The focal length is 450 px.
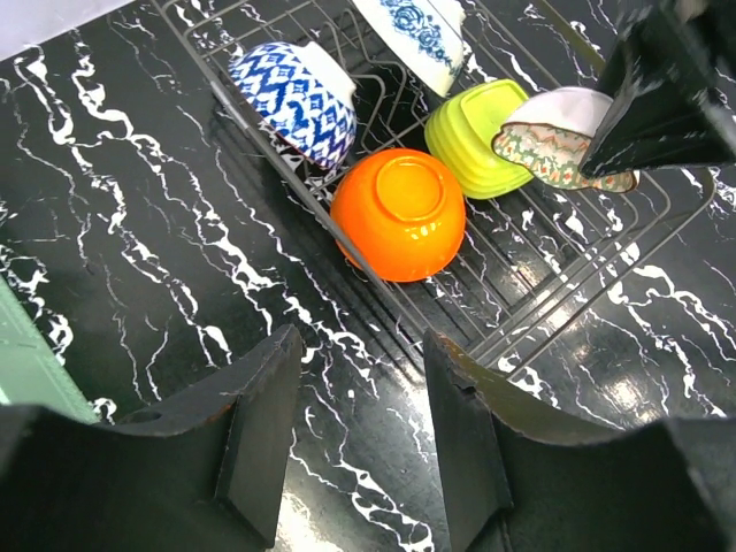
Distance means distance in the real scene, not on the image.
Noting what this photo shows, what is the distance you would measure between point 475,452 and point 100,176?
1.411 ft

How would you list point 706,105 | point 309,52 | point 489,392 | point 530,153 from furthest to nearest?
point 309,52 > point 530,153 > point 706,105 > point 489,392

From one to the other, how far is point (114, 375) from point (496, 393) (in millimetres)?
360

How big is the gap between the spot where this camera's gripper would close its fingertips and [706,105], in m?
0.177

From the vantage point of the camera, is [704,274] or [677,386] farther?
[704,274]

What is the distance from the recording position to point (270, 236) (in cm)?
40.3

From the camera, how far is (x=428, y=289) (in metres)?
0.405

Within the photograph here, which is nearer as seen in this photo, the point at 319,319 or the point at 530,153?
the point at 530,153

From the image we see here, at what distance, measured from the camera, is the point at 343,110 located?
13.50 inches

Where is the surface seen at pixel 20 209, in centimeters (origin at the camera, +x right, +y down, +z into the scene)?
(-30.5, -6.1, 38.7)

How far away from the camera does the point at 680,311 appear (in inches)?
16.70

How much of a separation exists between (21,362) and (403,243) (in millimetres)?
284

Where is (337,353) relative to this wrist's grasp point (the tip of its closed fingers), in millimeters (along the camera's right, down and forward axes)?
(-26, 43, 233)

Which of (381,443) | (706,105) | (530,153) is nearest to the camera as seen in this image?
(706,105)

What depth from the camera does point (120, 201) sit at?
39.7 centimetres

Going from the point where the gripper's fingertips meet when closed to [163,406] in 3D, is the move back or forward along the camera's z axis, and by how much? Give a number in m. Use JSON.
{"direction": "back", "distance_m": 0.068}

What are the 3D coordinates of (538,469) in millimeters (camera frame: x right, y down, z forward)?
(21, 24, 56)

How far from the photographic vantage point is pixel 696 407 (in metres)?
0.402

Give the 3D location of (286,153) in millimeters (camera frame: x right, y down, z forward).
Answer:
(-79, -120, 425)

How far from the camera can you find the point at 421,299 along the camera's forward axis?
402 millimetres

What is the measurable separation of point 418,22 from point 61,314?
0.372 meters

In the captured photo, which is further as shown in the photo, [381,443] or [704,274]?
[704,274]

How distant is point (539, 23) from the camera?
1.624 ft

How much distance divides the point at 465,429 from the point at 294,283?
0.313m

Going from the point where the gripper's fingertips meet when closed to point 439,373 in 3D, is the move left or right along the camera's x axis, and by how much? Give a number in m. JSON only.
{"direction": "right", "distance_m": 0.021}

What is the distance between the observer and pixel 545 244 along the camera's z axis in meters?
0.427
